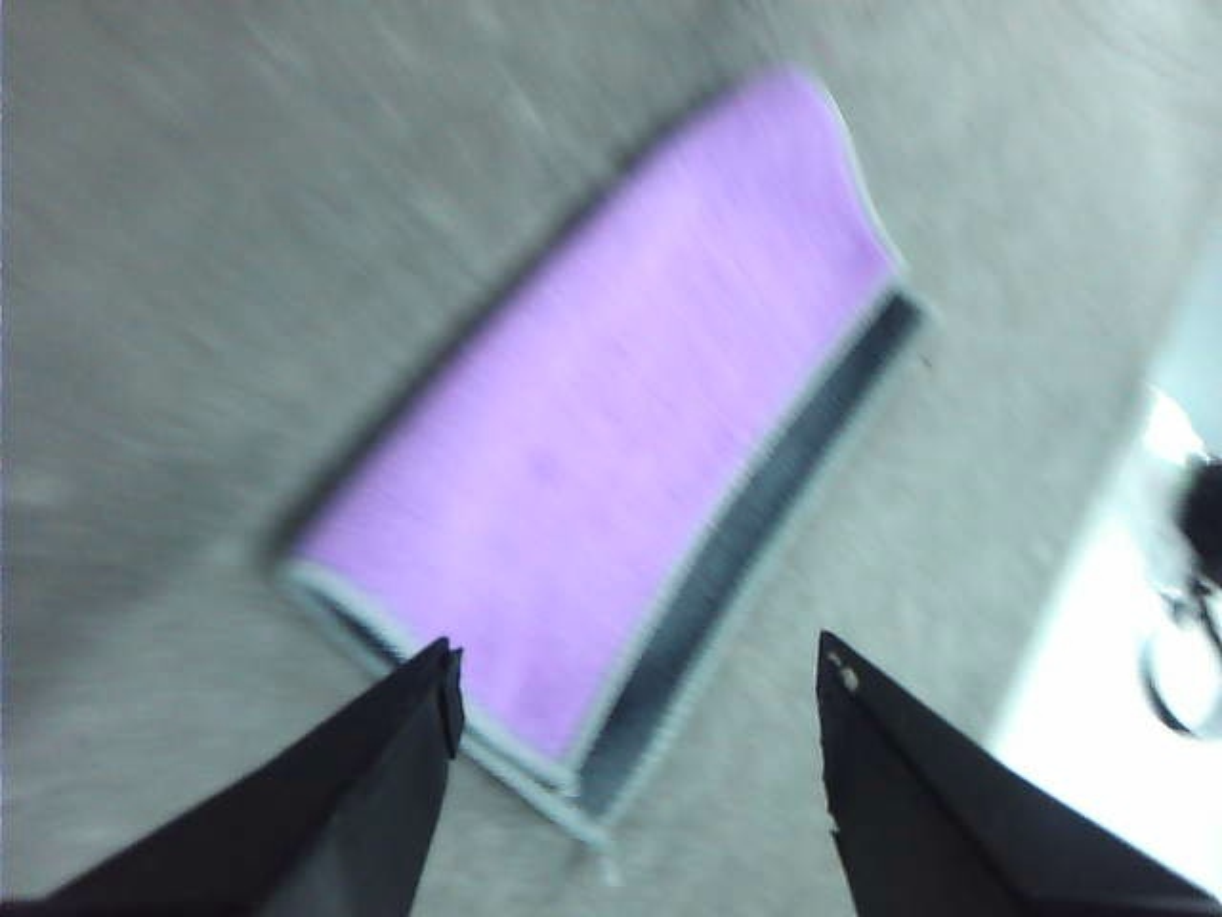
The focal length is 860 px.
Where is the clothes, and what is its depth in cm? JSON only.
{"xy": [611, 440], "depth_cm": 27.5}
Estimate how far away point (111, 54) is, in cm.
22.0
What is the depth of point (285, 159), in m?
0.241
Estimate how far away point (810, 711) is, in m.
0.323
